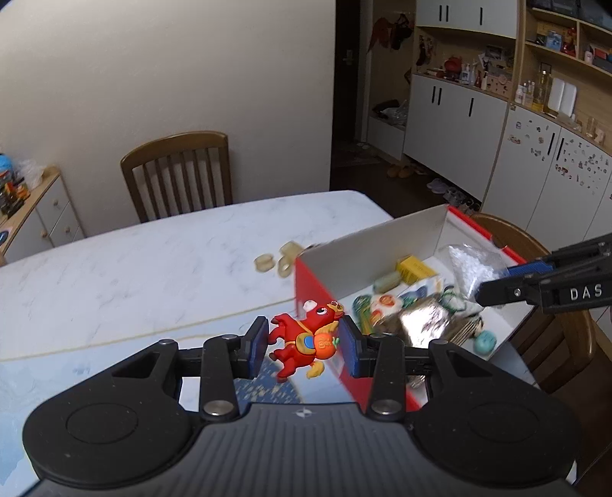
between the shiny silver pack at x=421, y=325 and the little red toy animal at x=306, y=340 which is further from camera
the shiny silver pack
The little red toy animal at x=306, y=340 is how far from the shiny silver pack at x=421, y=325?
7.3 in
Which sits closer to the camera, pixel x=213, y=51 or pixel x=358, y=158, in this frame?
pixel x=213, y=51
Range to pixel x=450, y=319?
10.8 in
